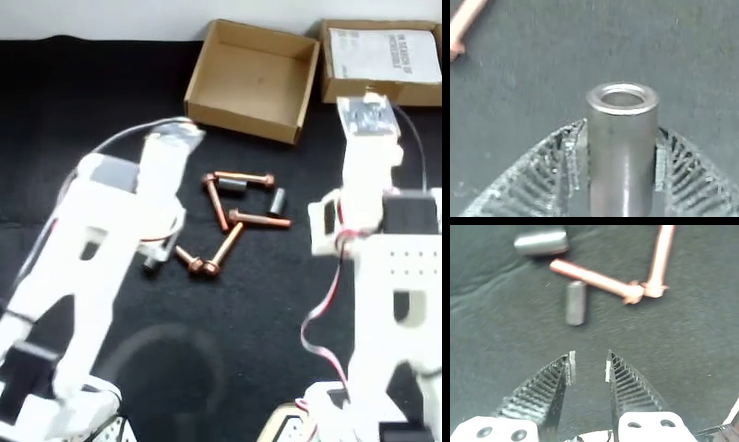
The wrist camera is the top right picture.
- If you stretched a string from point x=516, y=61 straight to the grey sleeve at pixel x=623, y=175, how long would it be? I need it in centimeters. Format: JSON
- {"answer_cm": 15.6}
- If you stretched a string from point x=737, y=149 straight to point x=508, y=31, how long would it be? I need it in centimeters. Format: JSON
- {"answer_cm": 15.1}
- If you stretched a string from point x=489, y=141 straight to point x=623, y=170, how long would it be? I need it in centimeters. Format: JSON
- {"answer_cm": 16.8}
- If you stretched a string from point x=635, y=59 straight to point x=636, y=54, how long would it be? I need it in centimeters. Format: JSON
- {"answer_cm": 0.3}
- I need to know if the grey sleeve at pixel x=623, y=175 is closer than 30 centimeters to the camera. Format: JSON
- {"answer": true}
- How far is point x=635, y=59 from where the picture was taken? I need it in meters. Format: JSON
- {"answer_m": 0.248}
